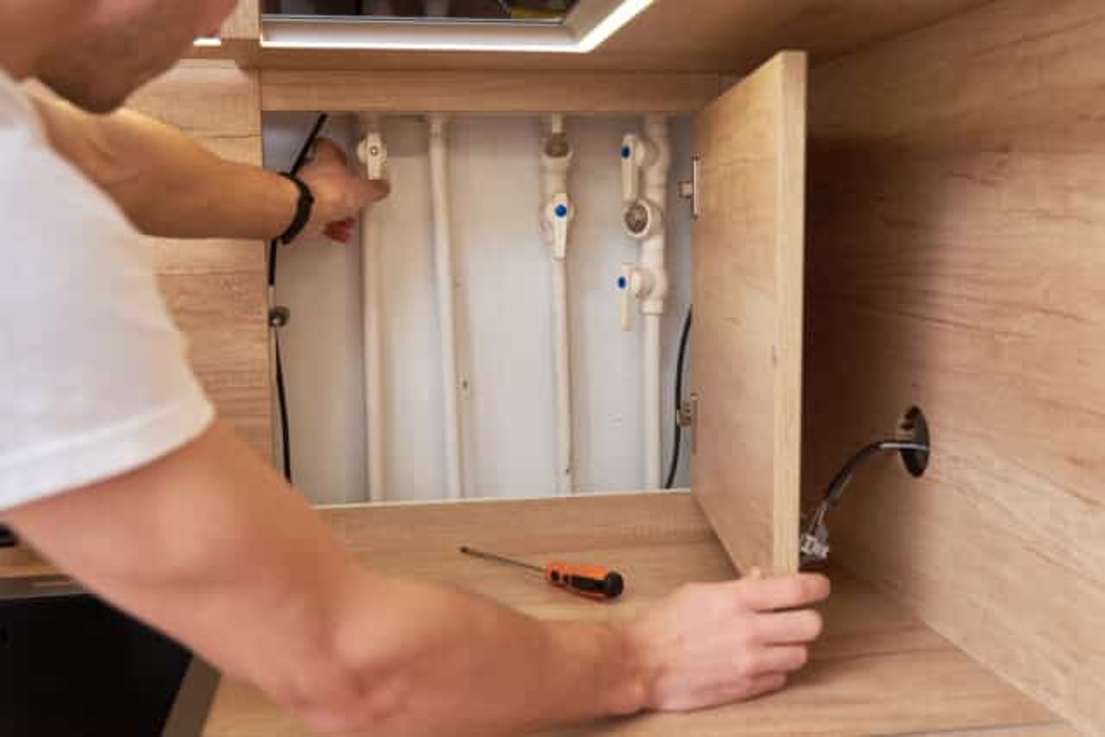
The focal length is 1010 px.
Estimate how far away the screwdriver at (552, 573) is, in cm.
116.4
